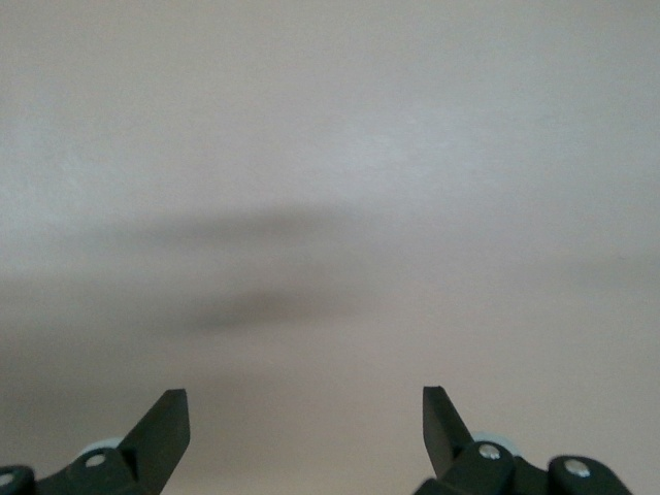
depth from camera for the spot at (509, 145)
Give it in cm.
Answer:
Roughly 41.8 centimetres from the viewpoint.
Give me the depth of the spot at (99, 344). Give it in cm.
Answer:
46.0 centimetres, roughly.
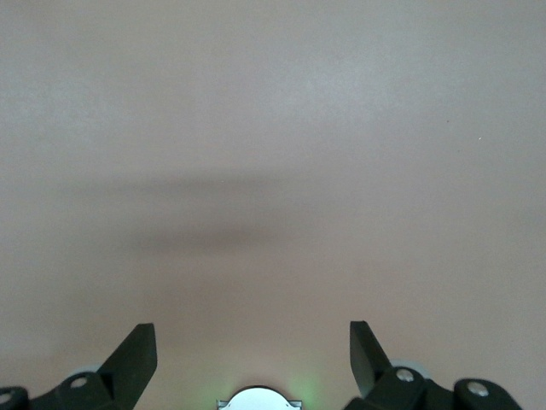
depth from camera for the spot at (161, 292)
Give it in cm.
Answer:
Roughly 66.5 centimetres from the viewpoint.
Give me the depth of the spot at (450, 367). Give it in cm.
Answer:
68.5 centimetres, roughly.
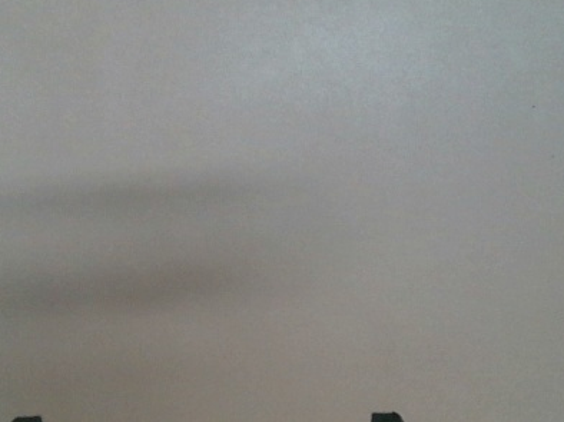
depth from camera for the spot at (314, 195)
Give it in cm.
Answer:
Roughly 59.2 centimetres from the viewpoint.
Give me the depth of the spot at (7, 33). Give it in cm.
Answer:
54.9 centimetres, roughly.
